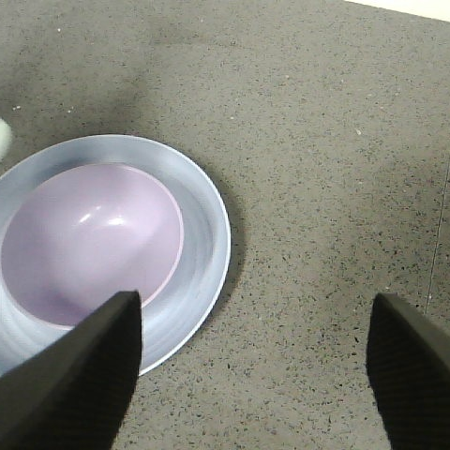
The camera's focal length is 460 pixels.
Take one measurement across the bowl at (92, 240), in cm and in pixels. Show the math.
Actual size ≈ 13.1 cm
Opposite edges: (0, 267), (181, 216)
Size in the image = sqrt((181 - 0)^2 + (267 - 216)^2) = 188 px
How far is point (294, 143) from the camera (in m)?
0.462
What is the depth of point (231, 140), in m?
0.465
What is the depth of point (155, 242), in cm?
38.8
